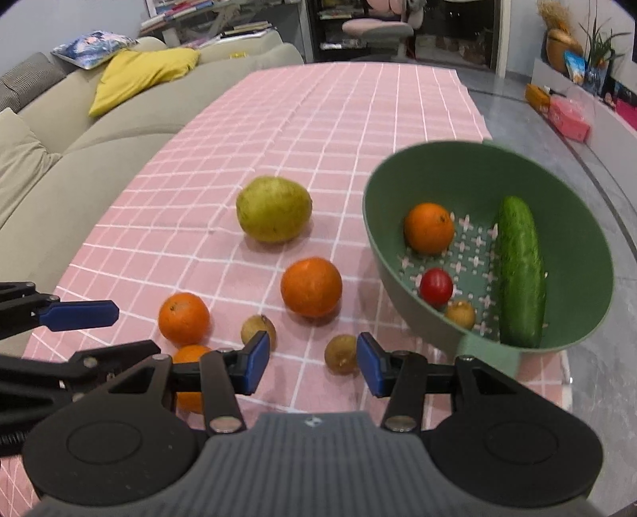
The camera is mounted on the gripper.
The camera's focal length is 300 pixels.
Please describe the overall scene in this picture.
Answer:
Black robot grippers with blue tips reach toward a table covered with a pink and white grid cloth. Several pieces of fruit lie on the cloth beside a green basket holding more produce. A pale sofa with cushions is on the left, and a grey floor and some plants are on the right.
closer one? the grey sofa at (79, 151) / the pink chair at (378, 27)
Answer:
The grey sofa.
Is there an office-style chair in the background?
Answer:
Yes, there is a pink chair in the background.
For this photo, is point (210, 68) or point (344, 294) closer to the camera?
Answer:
Point (344, 294).
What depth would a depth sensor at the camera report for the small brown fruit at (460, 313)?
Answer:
19.2 cm.
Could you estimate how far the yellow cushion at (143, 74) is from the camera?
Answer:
84.2 cm.
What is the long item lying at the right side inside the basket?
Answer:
A cucumber
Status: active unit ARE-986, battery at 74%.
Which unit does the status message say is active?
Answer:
The active unit is ARE-986.
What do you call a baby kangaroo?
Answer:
A joey
